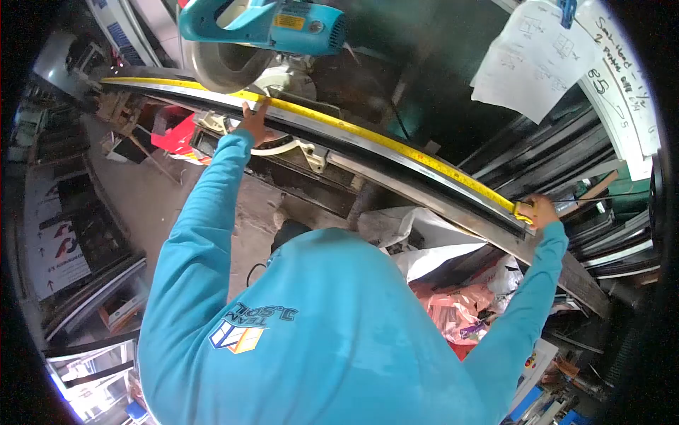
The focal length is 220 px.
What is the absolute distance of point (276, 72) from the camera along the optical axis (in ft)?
1.903

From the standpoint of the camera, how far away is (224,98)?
0.509 m

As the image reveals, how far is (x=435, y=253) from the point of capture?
0.685 m

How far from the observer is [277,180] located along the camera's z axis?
67.3 cm

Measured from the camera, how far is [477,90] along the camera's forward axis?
23.6cm

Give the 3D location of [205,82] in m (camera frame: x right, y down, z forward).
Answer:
(-0.256, -0.238, 0.321)

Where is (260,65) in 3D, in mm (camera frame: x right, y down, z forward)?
(-174, -316, 402)

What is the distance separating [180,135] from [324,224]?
104.9cm

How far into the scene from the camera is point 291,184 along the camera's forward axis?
657 mm

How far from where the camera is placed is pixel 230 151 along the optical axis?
14.76 inches

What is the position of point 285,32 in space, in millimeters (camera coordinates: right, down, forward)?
(-83, -286, 270)

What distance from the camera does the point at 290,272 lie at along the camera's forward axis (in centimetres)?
32.0

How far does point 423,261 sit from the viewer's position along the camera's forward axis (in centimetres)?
71.5
